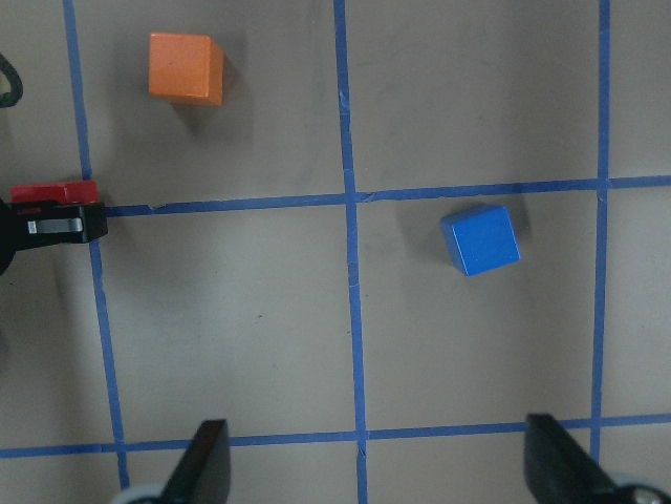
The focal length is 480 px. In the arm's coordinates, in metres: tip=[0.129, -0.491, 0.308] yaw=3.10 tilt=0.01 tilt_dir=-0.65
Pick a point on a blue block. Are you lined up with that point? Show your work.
Blue block: pixel (478, 233)
Going straight down, the gripper lands at: (354, 284)
Offset right in the picture ≈ 0.105 m
Offset up in the picture ≈ 0.050 m
Picture right, in the arm's axes = (cos(yaw), sin(yaw)) = (cos(3.10), sin(3.10)) = (-0.999, 0.042)
Picture up, in the arm's axes = (-sin(yaw), cos(yaw)) = (-0.042, -0.999)
Move = offset right · picture right + offset up · picture up = 0.105 · (-0.999, 0.042) + 0.050 · (-0.042, -0.999) = (-0.107, -0.046) m
Goal = tip + move = (0.129, -0.491) + (-0.107, -0.046) = (0.022, -0.537) m
Distance to move = √((-0.107)² + (-0.046)²) = 0.116 m
Lined up (within 0.02 m)? 0.116 ≥ 0.02, so no
